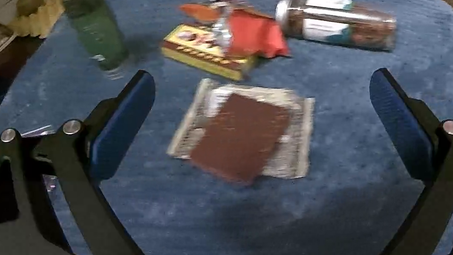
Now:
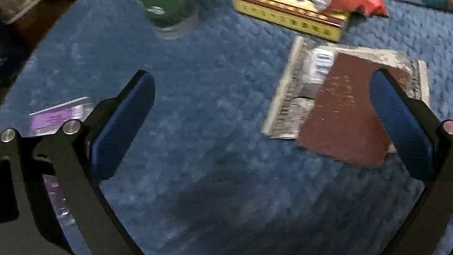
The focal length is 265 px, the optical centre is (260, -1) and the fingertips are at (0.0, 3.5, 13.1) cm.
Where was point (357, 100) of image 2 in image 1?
[240, 131]
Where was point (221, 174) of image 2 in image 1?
[138, 183]
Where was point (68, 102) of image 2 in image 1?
[36, 129]
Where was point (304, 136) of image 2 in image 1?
[195, 157]
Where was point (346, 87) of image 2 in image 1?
[232, 121]
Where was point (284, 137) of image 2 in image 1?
[183, 157]
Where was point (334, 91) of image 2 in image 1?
[221, 124]
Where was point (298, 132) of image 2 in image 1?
[191, 155]
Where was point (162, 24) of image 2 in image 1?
[105, 68]
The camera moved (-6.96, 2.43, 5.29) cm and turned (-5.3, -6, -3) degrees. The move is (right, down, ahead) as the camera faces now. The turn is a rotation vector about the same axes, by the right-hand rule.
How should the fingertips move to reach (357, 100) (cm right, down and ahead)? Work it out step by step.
Same point in image 1: (240, 131)
Lens distortion: too large to triangulate
Estimated depth: about 16.3 cm
Right of the camera: about 6.6 cm
Down from the camera: about 6.9 cm
Offset = (right, down, depth) - fingertips = (6.6, 6.9, 16.3) - (0.0, 3.5, 13.1) = (6.6, 3.4, 3.2) cm
Would closing now pinch that exact spot? no
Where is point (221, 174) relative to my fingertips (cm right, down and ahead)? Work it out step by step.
Same point in image 1: (138, 183)
Lens distortion: too large to triangulate
Estimated depth: about 14.5 cm
Right of the camera: about -2.6 cm
Down from the camera: about 11.5 cm
Offset = (right, down, depth) - fingertips = (-2.6, 11.5, 14.5) - (0.0, 3.5, 13.1) = (-2.6, 8.0, 1.4) cm
Would closing now pinch that exact spot? no
